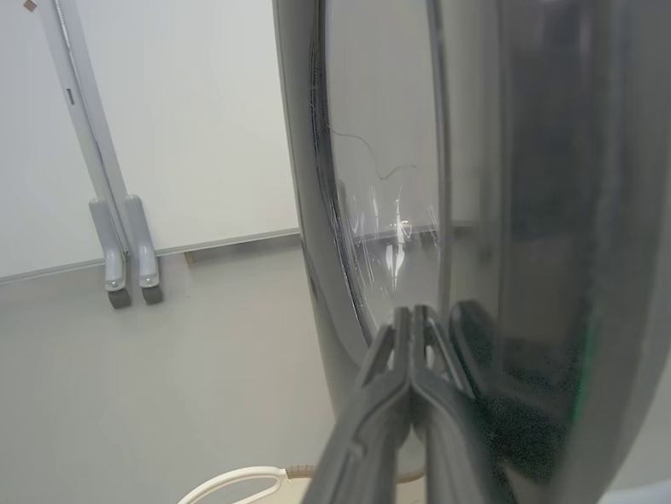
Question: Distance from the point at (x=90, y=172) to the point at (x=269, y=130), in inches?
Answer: 17.8 in

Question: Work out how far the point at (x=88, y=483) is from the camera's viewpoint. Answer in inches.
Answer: Depth: 24.7 in.

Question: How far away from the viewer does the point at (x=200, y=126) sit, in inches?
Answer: That's 45.6 in.

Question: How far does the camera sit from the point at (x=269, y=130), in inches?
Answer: The point at (x=269, y=130) sits about 46.7 in away.

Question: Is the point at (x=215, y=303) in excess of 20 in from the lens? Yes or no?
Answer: yes

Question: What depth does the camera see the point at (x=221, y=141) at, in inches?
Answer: The depth is 46.5 in.

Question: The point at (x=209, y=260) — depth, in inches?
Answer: 53.9 in from the camera.

